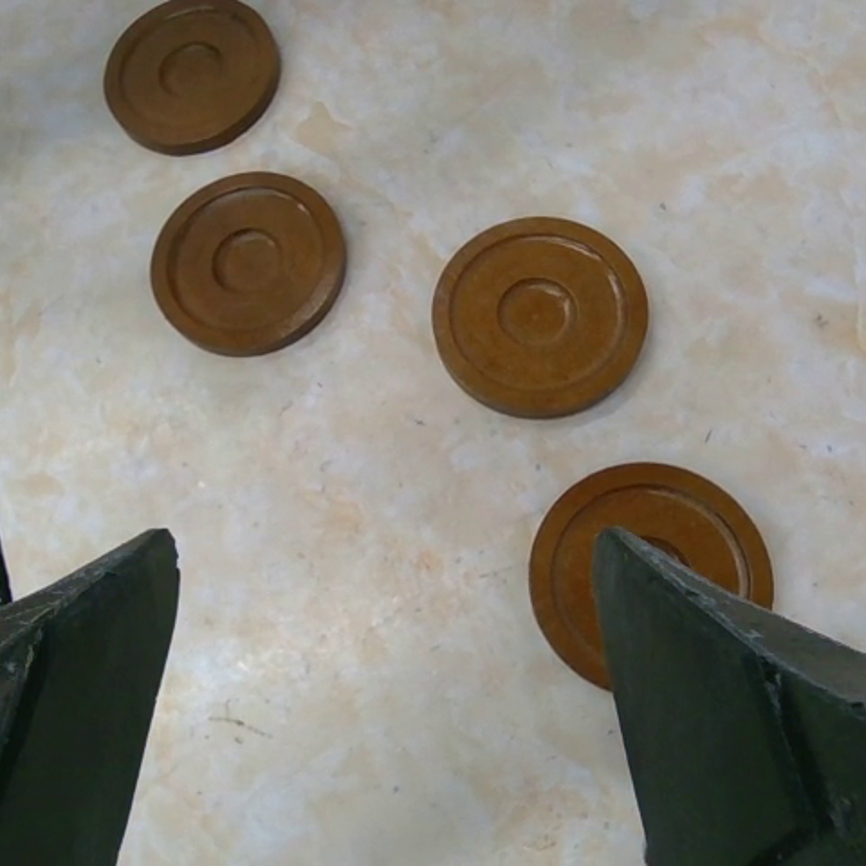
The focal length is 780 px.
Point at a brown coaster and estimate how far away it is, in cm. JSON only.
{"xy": [193, 64], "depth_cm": 47.6}
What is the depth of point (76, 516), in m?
0.412
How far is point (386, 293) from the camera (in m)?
0.426
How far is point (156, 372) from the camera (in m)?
0.430
